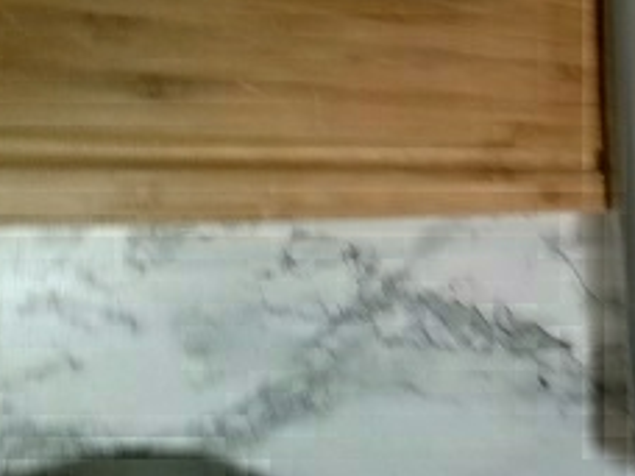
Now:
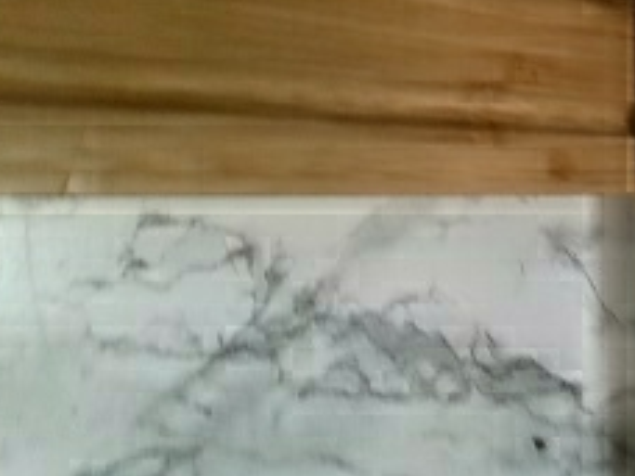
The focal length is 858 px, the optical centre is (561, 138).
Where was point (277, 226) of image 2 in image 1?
[372, 238]
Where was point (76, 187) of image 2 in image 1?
[263, 217]
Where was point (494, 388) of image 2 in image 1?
[512, 344]
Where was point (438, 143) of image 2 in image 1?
[470, 182]
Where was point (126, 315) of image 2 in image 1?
[286, 294]
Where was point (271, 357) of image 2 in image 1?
[371, 321]
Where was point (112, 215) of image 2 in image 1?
[276, 233]
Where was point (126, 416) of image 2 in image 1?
[287, 355]
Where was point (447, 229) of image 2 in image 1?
[477, 239]
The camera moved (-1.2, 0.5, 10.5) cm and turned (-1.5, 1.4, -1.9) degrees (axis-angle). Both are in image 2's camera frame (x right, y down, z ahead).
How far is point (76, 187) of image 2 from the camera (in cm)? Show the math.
In image 1: (263, 217)
Lens distortion: small
With the camera's turn undone = (263, 217) rotated by (1.5, -1.4, 1.9) degrees = (238, 185)
Parallax in x = 238 - 76 = 162 px
Pixels from centre = 238 - 561 = -323 px
Depth = (focal length * move right - pixels from centre * move ahead) / parallax = (858 * (-1.2) - (-323) * 10.5) / 162 = (-1029.6 - (-3391.5)) / 162 = 2361.9 / 162 = 14.6 cm
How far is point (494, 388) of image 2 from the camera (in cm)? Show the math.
In image 1: (512, 344)
Lens distortion: small
With the camera's turn undone = (512, 344) rotated by (1.5, -1.4, 1.9) degrees = (485, 319)
Parallax in y = 319 - 388 = -69 px
Pixels from centre = 319 - 138 = 181 px
Depth = (focal length * move down - pixels from centre * move ahead) / parallax = (858 * 0.5 - 181 * 10.5) / (-69) = (429 - 1900.5) / (-69) = -1471.5 / (-69) = 21.3 cm
